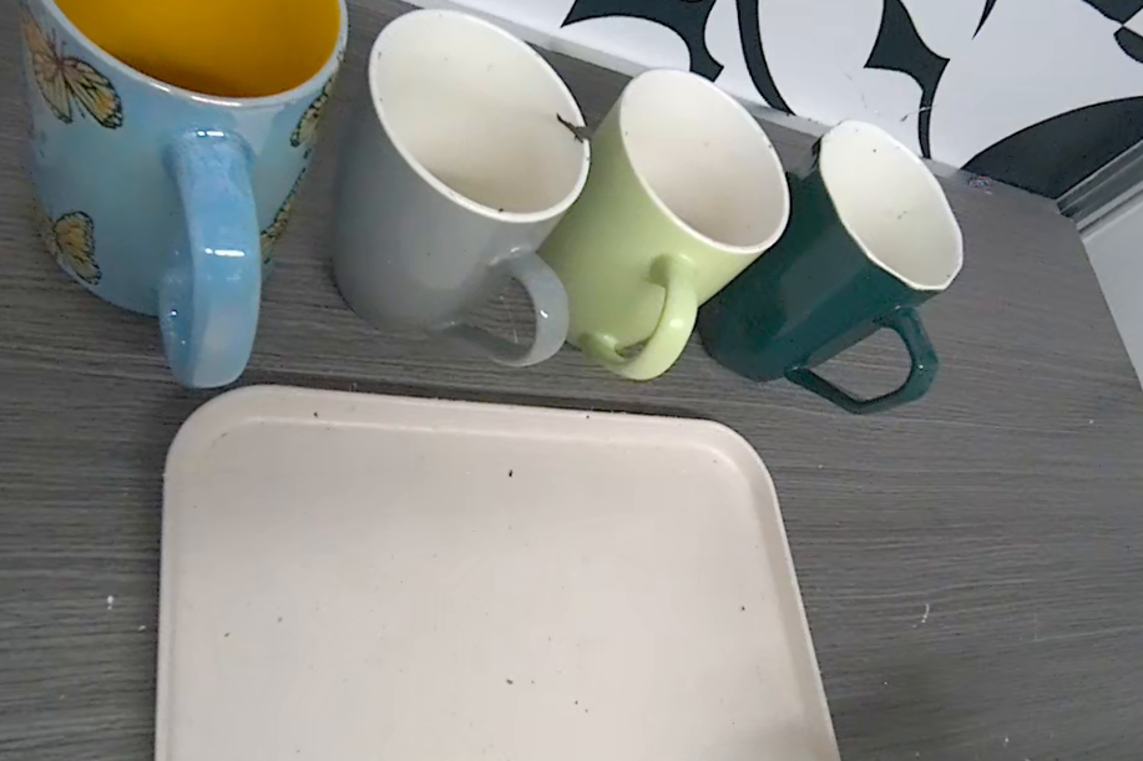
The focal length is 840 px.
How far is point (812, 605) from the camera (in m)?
0.41
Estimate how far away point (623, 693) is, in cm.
34.2
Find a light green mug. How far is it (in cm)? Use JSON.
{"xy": [679, 145], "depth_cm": 36.1}
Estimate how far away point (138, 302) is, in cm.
29.0
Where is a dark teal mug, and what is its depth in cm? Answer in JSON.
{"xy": [871, 249], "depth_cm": 37.6}
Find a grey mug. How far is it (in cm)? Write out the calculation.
Pixel: (497, 161)
Endpoints: (340, 168), (573, 200)
Span in the image = sqrt((573 - 340)^2 + (200 - 168)^2) = 235 px
True span ≈ 8.0 cm
Distance = focal length * true span / span in the image = 840 * 8.0 / 235 = 28.6 cm
